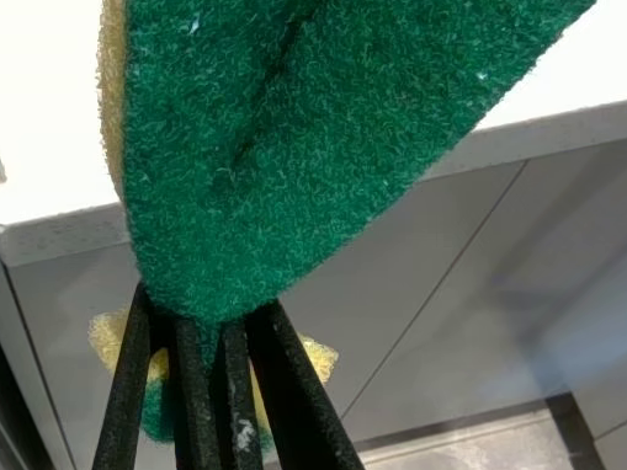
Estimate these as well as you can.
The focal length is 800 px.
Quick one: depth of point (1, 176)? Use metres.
Somewhere near 0.363 metres.
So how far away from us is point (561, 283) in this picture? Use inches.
Looks like 30.0 inches.
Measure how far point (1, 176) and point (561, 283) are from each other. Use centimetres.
54.0 centimetres or so.
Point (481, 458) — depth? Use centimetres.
That's 119.5 centimetres.
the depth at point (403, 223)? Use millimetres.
Point (403, 223) sits about 549 millimetres away.
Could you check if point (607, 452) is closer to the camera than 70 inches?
Yes
